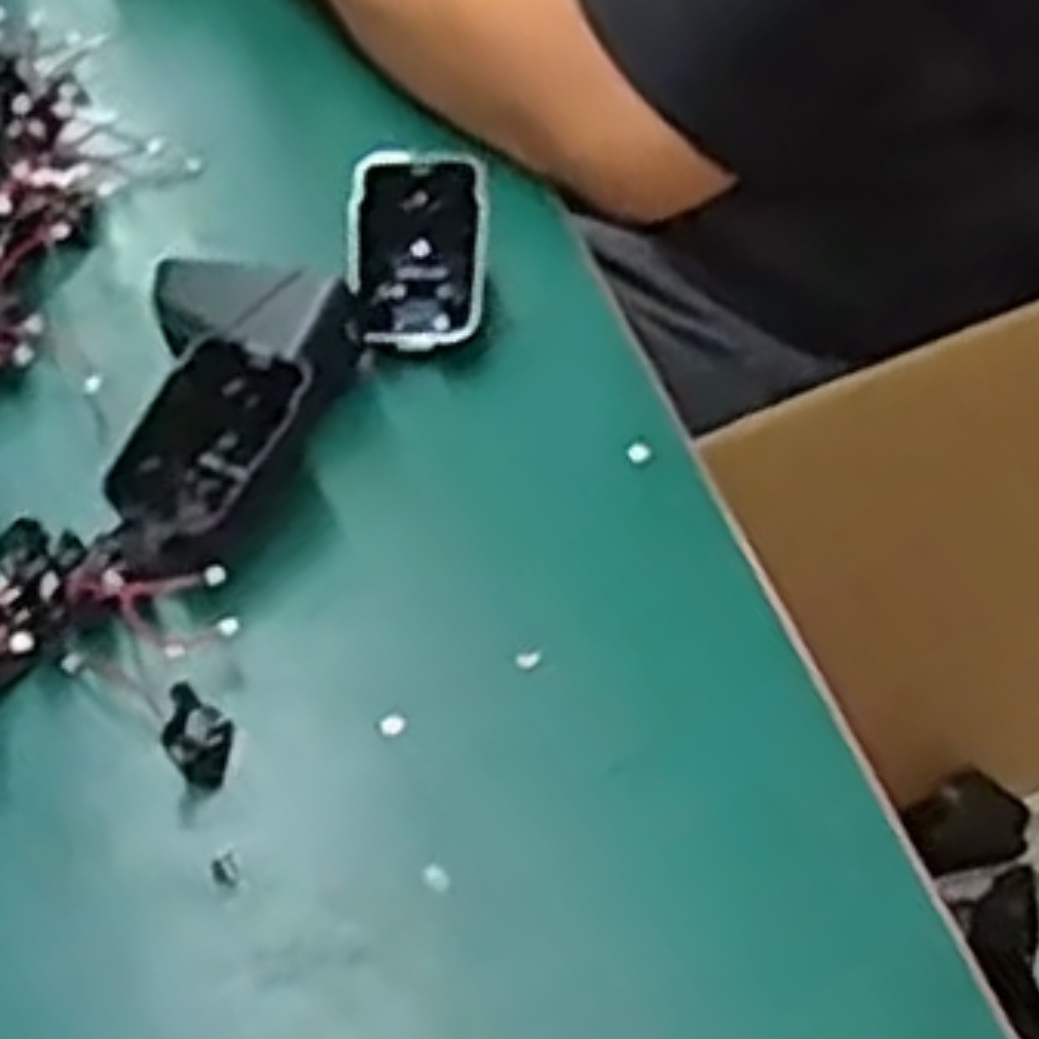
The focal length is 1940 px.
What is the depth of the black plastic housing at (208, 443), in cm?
60.9
